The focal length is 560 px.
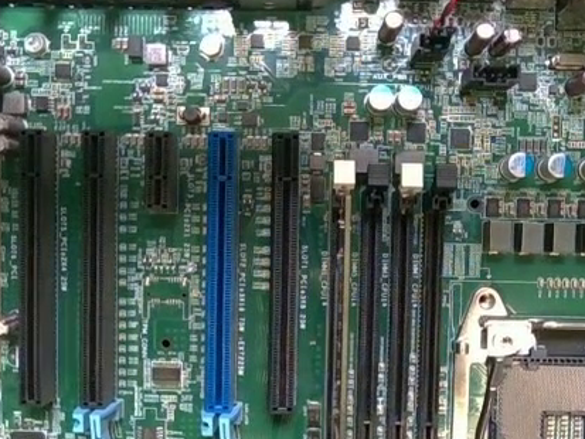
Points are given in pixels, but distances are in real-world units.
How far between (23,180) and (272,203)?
0.267ft

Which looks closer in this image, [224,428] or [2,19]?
[224,428]

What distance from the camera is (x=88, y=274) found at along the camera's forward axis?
7.20 inches

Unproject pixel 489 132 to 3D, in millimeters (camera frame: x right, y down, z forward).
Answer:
(66, -29, 189)

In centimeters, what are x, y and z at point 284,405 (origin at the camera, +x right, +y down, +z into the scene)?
(-0.3, 6.1, 17.8)

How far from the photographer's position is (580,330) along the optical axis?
0.604 ft

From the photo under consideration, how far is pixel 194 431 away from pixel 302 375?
0.042 metres

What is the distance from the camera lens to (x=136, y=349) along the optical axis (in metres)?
0.188

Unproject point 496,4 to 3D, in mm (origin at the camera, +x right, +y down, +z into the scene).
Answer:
(68, -71, 190)

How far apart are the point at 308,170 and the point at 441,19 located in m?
0.061

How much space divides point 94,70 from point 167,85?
1.00 inches

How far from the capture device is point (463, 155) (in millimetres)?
189

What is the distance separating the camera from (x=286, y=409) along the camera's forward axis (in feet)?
0.588

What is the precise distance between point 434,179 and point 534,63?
5.8cm

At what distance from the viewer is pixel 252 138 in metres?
0.190

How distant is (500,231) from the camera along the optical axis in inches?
7.14

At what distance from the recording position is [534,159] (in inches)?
7.41

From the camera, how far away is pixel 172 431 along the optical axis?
18.6 centimetres

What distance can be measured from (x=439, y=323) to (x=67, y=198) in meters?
0.133
